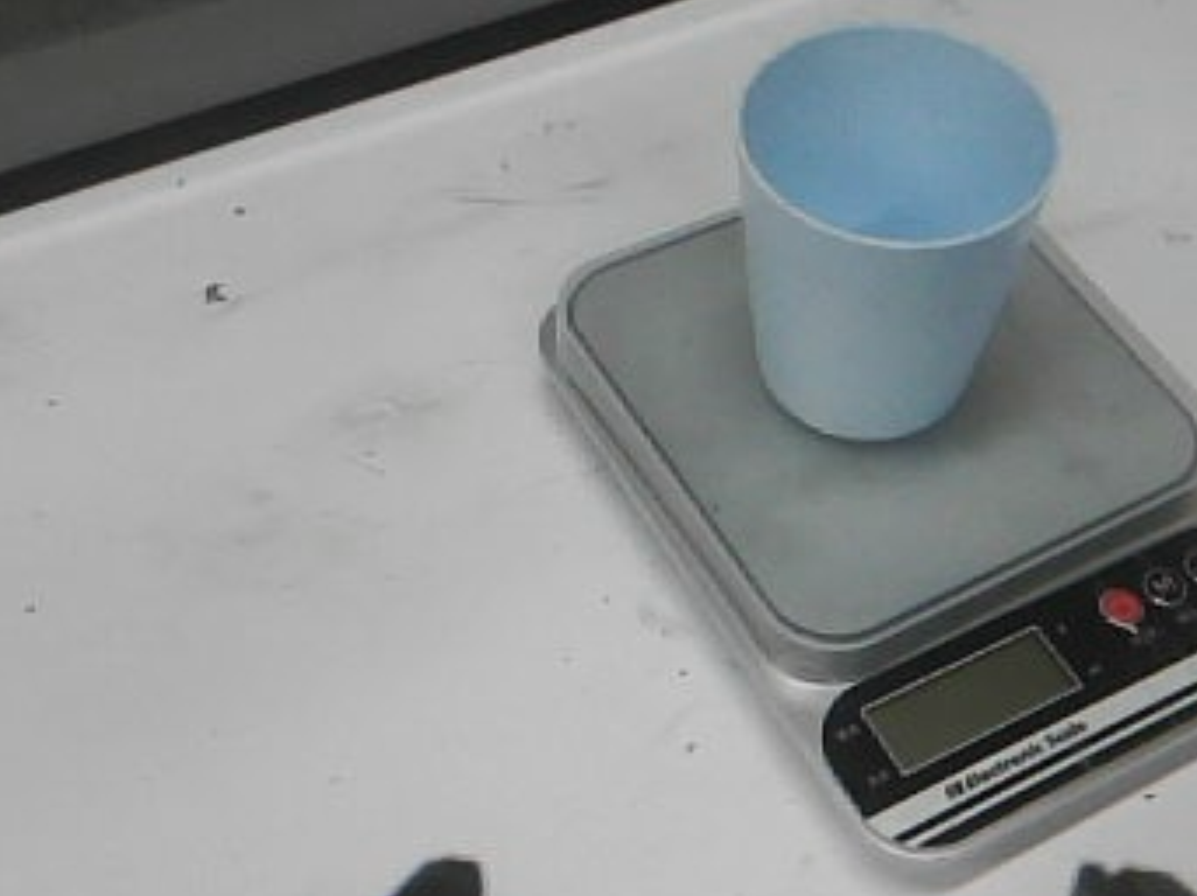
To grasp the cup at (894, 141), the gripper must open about 6.4 centimeters.
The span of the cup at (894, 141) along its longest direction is 9.9 centimeters.
